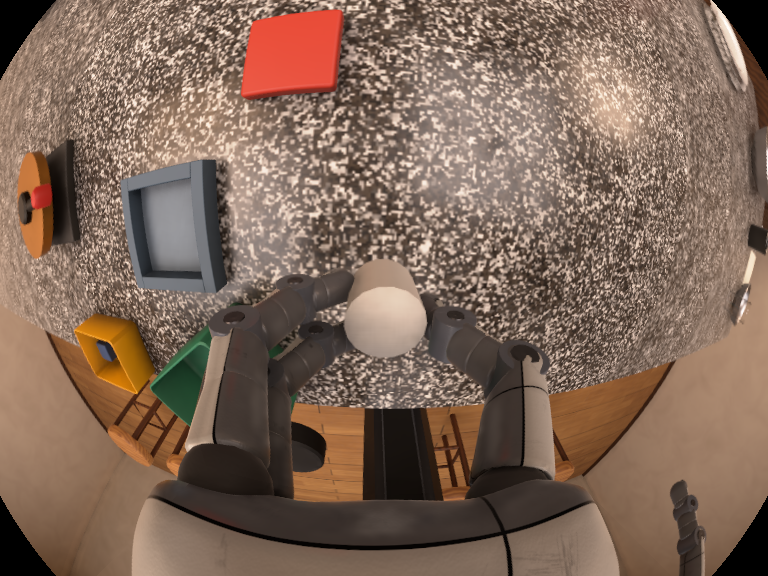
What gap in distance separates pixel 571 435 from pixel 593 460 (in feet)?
6.266

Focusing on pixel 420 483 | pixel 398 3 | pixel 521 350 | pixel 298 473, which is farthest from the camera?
pixel 298 473

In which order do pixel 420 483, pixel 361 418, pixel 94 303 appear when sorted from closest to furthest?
pixel 94 303, pixel 420 483, pixel 361 418

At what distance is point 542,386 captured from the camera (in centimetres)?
6.6

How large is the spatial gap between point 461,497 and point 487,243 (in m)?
1.476

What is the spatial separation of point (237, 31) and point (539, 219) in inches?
14.24

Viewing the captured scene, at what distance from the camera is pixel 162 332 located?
27.3 cm

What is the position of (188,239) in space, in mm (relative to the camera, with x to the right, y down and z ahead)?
(-207, -51, 222)

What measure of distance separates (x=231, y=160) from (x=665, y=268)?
0.624 meters

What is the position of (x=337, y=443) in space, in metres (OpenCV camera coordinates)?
(-0.368, 1.232, 1.813)

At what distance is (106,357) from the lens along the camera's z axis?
10.14 inches

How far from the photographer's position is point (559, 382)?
334 mm

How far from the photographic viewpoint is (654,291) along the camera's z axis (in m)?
0.275

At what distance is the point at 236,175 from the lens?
203 mm

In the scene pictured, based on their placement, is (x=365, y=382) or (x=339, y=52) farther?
(x=365, y=382)

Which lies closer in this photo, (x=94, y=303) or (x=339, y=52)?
(x=339, y=52)

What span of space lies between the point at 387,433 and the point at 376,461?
13.5 centimetres

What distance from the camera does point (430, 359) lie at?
29.6 centimetres

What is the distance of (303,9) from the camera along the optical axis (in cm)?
13.6

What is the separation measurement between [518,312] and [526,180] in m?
0.146

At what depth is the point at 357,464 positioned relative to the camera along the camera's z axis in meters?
1.972

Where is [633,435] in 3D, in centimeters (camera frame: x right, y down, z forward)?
(368.2, 217.7, 217.0)

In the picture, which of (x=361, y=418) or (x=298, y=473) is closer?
(x=361, y=418)
